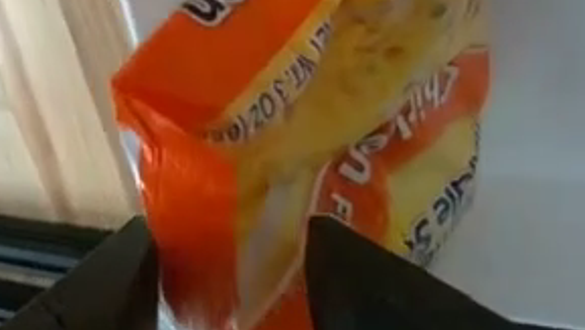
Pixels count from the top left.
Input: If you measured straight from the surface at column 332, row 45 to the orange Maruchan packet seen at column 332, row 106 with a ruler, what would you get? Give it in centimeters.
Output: 1.0 centimeters
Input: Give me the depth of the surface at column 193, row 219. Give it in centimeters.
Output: 9.2 centimeters
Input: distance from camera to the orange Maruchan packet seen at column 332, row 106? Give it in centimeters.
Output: 11.1 centimeters
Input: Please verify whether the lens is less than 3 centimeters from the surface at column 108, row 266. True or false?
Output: false
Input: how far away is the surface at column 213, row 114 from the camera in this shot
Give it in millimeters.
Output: 89 millimeters
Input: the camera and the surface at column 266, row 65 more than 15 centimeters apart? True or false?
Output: false
